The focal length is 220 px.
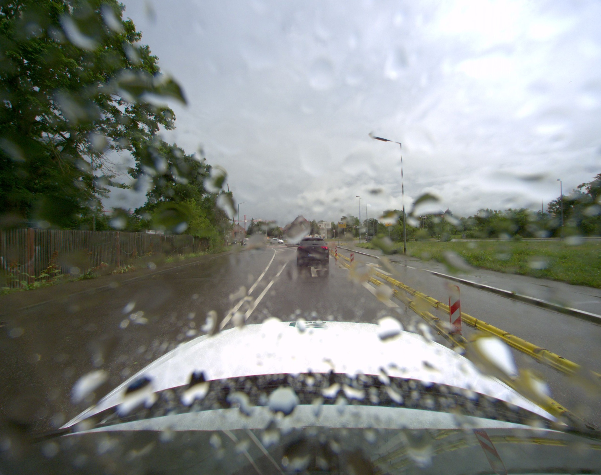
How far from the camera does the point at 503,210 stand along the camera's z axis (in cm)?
6312

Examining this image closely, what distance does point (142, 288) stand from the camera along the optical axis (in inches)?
532

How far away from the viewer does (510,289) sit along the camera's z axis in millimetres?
5573

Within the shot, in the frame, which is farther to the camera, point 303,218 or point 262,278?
point 303,218

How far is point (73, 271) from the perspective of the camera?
9223 millimetres

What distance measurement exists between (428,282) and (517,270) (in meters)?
7.25

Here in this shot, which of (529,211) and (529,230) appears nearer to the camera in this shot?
(529,211)

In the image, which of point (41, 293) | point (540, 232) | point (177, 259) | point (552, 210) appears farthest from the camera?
point (540, 232)

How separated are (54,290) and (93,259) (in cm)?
375

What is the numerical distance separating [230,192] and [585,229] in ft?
269

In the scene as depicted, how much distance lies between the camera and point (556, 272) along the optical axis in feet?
22.7

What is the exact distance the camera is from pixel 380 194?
18540mm

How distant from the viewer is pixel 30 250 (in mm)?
7826

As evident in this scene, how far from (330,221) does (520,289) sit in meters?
36.7

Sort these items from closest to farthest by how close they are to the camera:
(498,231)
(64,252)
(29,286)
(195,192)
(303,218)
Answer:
1. (29,286)
2. (64,252)
3. (195,192)
4. (303,218)
5. (498,231)

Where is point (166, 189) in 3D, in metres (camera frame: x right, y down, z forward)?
(-17.22, -5.75, 27.92)

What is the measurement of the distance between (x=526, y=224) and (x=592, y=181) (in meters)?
27.7

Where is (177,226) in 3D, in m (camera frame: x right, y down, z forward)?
(-14.74, -1.09, 25.94)

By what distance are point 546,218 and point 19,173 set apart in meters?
92.7

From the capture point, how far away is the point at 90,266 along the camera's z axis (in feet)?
33.4

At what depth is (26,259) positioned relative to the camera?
766 cm

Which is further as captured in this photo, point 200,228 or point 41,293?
point 200,228

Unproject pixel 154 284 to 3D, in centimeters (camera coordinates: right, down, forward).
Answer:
(-902, 285, 1350)
